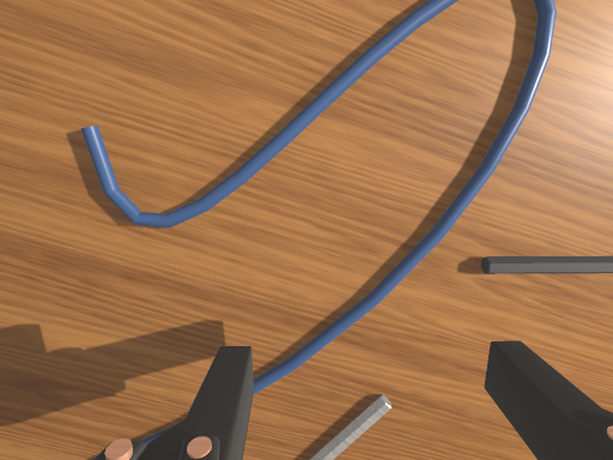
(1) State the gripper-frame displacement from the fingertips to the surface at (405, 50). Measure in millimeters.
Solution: right by 22, up by 101 and forward by 64
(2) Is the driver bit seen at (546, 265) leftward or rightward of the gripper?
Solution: right
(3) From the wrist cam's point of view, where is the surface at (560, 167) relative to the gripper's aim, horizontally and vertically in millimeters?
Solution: right by 95 and up by 54
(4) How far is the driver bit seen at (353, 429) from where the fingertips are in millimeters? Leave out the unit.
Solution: 89
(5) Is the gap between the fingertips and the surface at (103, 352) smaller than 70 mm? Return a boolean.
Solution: false
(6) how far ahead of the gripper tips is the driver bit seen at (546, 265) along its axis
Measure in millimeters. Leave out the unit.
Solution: 55
